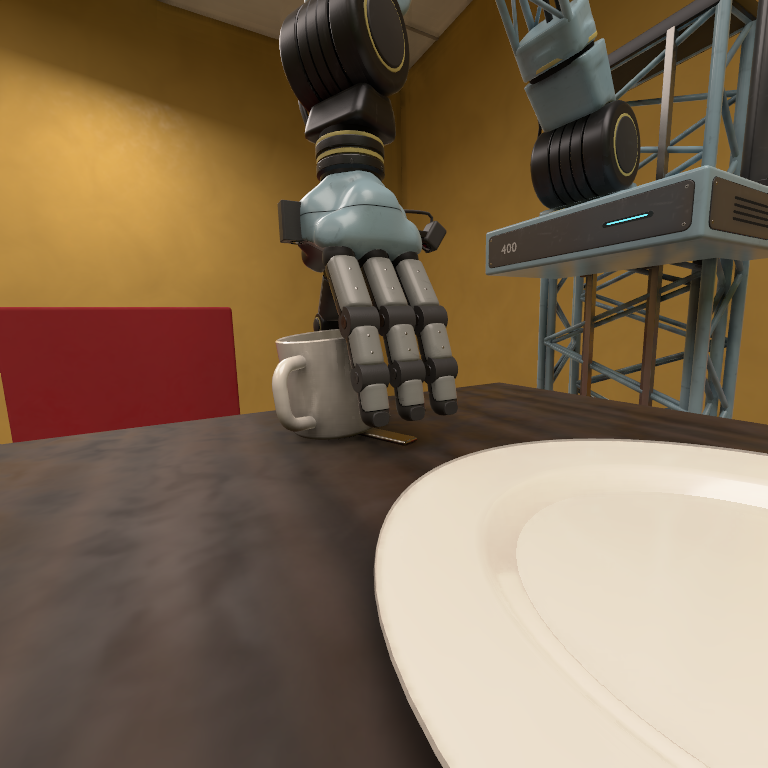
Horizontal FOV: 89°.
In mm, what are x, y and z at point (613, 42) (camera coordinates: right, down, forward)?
(1197, -1780, 2020)

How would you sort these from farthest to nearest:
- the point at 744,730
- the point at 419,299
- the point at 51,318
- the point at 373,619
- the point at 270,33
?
the point at 270,33 > the point at 51,318 > the point at 419,299 > the point at 373,619 > the point at 744,730

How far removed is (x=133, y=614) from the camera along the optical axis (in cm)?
13.3

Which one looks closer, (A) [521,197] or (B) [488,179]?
(A) [521,197]

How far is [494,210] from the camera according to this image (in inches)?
111.82

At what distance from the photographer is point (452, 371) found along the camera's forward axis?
298 millimetres

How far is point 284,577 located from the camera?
0.151 m

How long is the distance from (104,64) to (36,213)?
113.8 cm

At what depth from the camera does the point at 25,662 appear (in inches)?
4.53

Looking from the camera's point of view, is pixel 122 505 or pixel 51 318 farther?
pixel 51 318

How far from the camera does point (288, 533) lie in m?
0.183

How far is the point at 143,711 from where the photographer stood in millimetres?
99

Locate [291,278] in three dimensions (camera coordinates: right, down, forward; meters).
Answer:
(-0.826, -0.942, 3.458)

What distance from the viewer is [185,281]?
3.065 meters

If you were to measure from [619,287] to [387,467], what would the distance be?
232.0cm

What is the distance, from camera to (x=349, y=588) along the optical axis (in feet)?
0.472

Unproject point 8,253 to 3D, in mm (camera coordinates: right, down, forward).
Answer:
(-2478, -861, 2557)

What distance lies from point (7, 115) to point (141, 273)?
45.13 inches

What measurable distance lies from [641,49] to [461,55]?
9.951 ft

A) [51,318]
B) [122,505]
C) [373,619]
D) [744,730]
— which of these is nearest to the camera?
[744,730]

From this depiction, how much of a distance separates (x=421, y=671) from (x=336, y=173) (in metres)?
0.334

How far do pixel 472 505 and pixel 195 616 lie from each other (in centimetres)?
11.5

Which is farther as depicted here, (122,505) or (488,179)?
(488,179)
